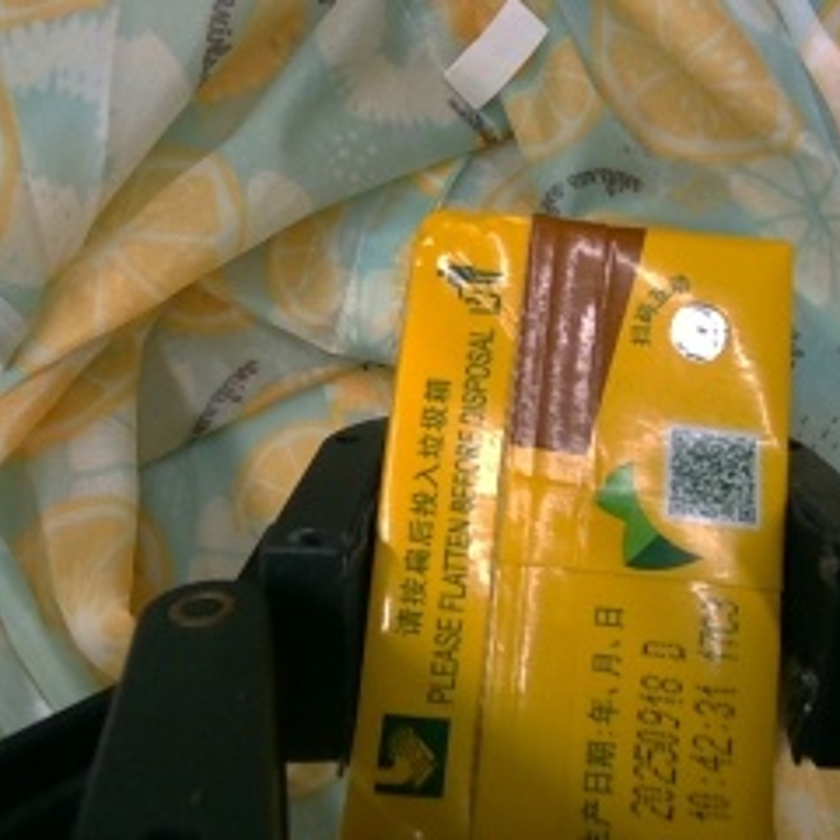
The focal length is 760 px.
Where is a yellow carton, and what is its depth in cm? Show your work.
Position in the image: (568, 705)
Edges: (382, 523), (777, 551)
Apparent size = √((777 − 382)² + (551 − 523)²) = 396 px
Real size ≈ 3.8 cm
Depth = focal length × real size ÷ apparent size = 760 × 3.8 ÷ 396 = 7.3 cm
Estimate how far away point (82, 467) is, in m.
0.135
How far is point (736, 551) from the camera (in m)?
0.072
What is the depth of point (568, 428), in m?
0.075
